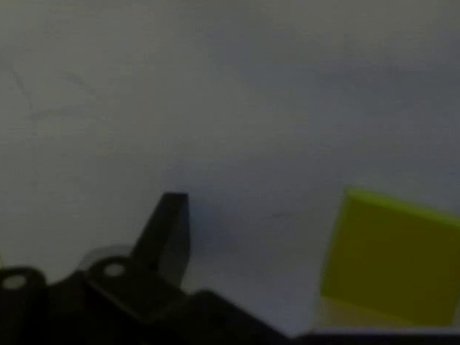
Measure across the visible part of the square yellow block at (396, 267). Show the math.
Physical size ≈ 3.1 cm
Endpoints: (382, 318), (414, 204)
Apparent size = √((414 − 382)² + (318 − 204)²) = 118 px
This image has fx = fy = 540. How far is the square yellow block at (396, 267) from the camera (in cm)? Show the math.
Depth = focal length × physical size / apparent size = 540 × 3.1 / 118 = 14.2 cm
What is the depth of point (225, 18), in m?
0.15
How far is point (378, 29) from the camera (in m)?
0.14
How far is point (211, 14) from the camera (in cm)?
15.1
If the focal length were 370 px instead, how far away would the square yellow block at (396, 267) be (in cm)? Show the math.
Depth = focal length × physical size / apparent size = 370 × 3.1 / 118 = 9.7 cm
